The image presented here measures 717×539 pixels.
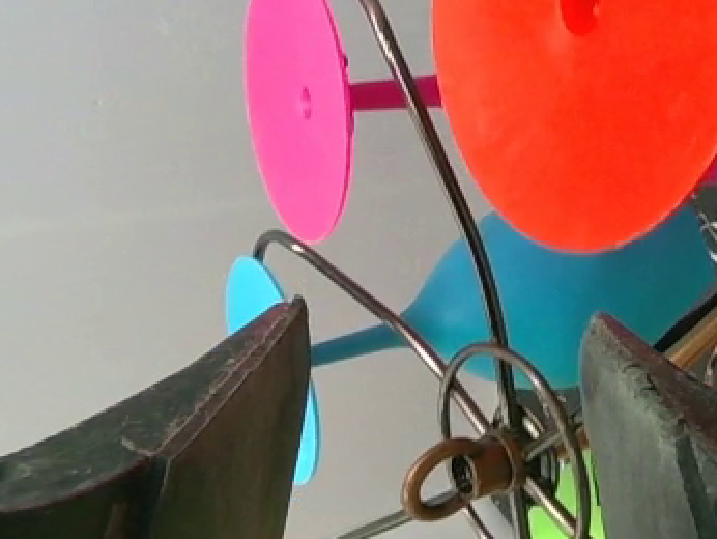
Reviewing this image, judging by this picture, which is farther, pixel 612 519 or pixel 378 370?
pixel 378 370

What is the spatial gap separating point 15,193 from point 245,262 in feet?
1.03

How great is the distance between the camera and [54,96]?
499 millimetres

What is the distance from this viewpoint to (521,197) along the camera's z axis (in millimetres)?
134

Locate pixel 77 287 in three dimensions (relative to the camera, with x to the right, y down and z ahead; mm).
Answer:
(-187, 11, 571)

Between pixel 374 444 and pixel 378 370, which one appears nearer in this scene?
pixel 378 370

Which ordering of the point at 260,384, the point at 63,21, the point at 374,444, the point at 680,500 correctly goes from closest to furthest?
the point at 680,500 < the point at 260,384 < the point at 63,21 < the point at 374,444

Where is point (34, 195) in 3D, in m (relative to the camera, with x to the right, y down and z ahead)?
(-0.200, -0.046, 0.526)

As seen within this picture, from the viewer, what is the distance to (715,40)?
9.3 centimetres

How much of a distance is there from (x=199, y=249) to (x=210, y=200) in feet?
0.13

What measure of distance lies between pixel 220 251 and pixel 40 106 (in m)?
0.16

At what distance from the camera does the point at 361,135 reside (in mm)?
593

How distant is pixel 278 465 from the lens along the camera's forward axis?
0.414 feet

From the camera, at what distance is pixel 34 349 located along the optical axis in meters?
0.58

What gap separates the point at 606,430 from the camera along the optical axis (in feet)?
0.39

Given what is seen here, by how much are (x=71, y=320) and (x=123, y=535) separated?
54.1 centimetres

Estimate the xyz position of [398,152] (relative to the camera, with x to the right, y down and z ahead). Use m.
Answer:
(0.031, -0.089, 0.612)

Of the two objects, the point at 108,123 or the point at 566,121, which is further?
the point at 108,123

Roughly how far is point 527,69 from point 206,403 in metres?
0.07

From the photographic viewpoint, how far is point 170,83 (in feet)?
1.71

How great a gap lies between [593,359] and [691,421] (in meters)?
0.04

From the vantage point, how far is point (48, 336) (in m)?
0.58

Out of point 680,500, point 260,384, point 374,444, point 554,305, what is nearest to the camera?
point 680,500
